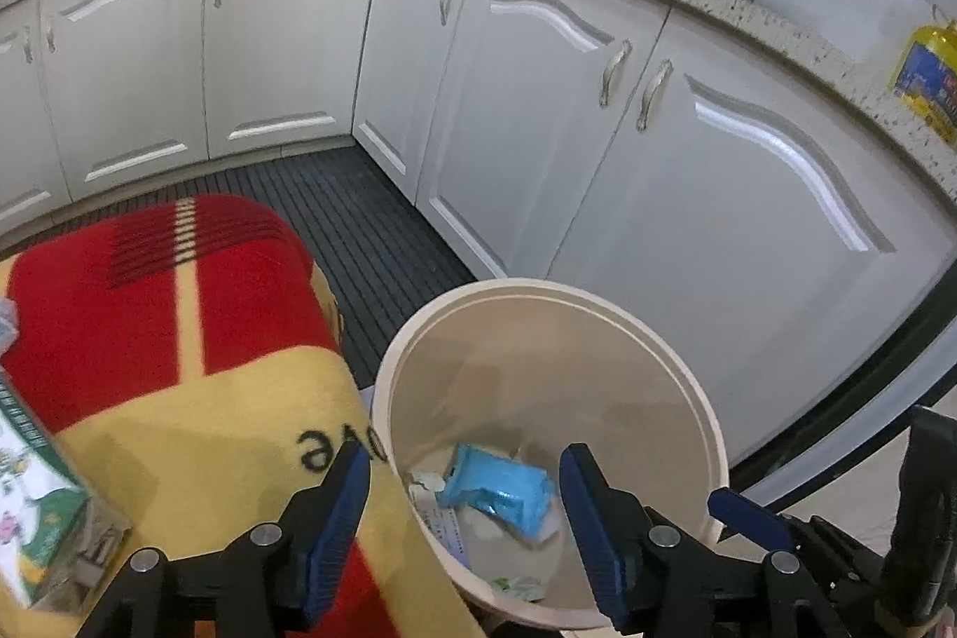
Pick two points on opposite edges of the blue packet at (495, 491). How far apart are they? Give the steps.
Actual size ≈ 6.5 cm
Edges: (487, 514), (508, 459)
Size in pixels = √((508 − 487)² + (514 − 459)²) = 59 px
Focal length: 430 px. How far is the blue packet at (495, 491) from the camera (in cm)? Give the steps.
Distance = focal length × actual size ÷ size in pixels = 430 × 6.5 ÷ 59 = 47.4 cm
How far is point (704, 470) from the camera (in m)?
0.293
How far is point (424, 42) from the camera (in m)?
0.789
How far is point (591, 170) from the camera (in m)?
0.586
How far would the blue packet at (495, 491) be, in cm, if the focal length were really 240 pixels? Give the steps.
Distance = focal length × actual size ÷ size in pixels = 240 × 6.5 ÷ 59 = 26.4 cm
